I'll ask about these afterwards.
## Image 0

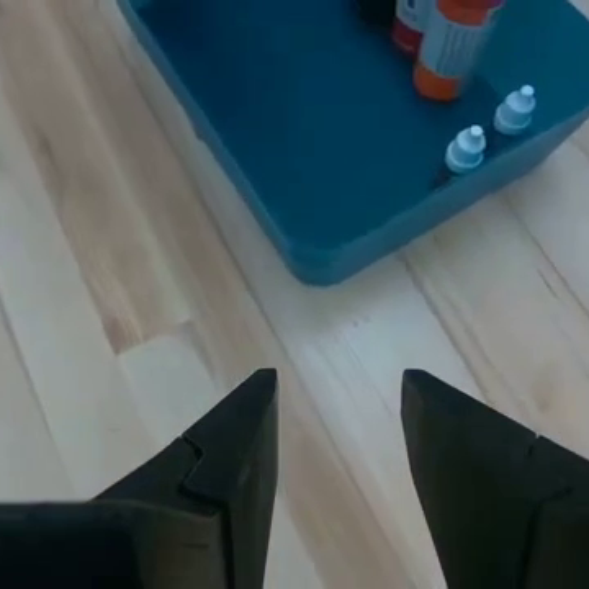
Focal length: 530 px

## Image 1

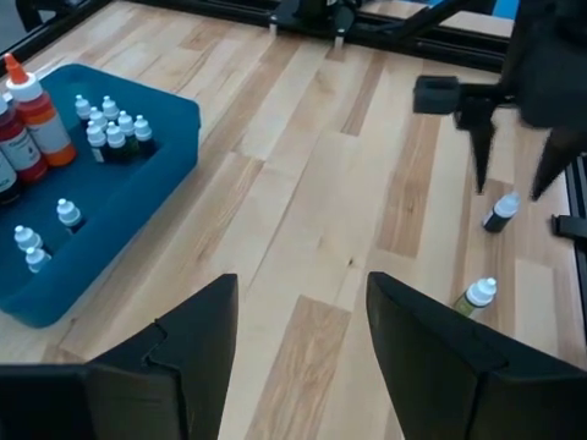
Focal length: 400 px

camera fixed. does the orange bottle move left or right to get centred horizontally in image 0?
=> Left.
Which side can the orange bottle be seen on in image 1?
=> Left.
